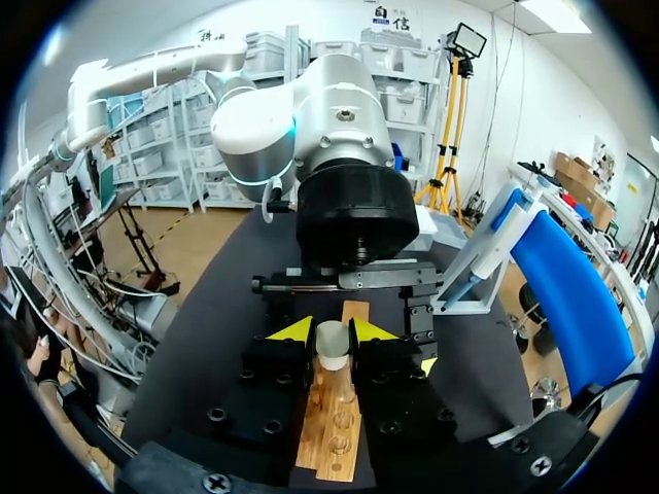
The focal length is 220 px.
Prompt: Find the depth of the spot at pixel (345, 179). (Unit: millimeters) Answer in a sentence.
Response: The spot at pixel (345, 179) is at a depth of 97 mm.

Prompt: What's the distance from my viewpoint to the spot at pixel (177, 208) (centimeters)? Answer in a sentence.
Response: Along the camera's viewing axis, the spot at pixel (177, 208) is 232.3 cm out.

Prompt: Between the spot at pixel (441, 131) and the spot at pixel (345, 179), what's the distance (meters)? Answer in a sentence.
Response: A straight line from the spot at pixel (441, 131) to the spot at pixel (345, 179) would be 1.777 m long.

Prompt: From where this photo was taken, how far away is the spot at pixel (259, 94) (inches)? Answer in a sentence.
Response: Along the camera's viewing axis, the spot at pixel (259, 94) is 8.0 in out.

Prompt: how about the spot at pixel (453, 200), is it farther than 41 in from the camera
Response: Yes

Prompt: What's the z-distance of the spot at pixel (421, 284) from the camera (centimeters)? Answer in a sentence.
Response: The camera sees the spot at pixel (421, 284) at a depth of 14.9 cm.

